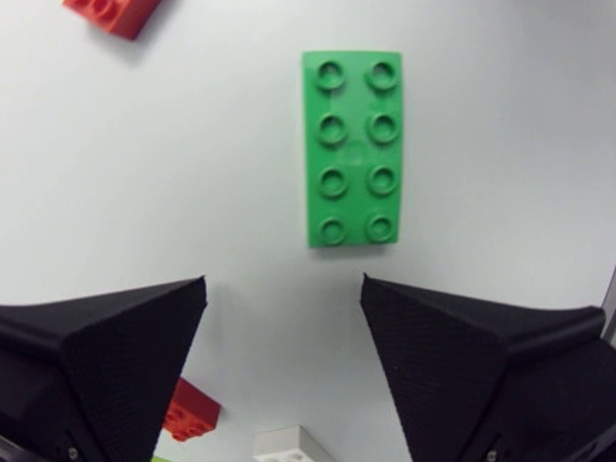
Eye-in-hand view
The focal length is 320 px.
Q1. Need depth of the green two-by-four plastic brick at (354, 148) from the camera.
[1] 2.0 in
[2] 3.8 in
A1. [2]

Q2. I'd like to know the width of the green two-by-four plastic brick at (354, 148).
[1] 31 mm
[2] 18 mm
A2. [1]

